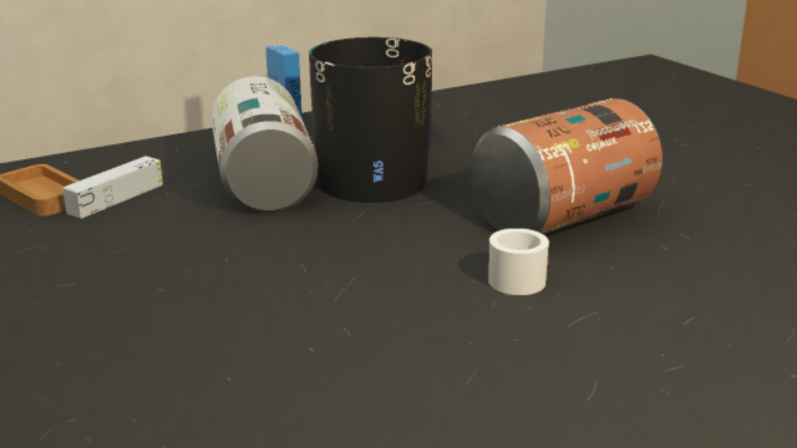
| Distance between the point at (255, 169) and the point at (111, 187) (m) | 0.108 |
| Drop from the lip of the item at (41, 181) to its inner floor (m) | 0.008 |
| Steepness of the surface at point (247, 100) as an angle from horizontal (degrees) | 15 |
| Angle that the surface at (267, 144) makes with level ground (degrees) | 90 |
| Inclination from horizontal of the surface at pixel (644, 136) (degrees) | 53 |
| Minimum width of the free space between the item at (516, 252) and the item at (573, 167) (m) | 0.021 |
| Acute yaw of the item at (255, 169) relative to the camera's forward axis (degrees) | 12 |
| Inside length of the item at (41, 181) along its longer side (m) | 0.060 |
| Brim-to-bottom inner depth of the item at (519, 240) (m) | 0.022 |
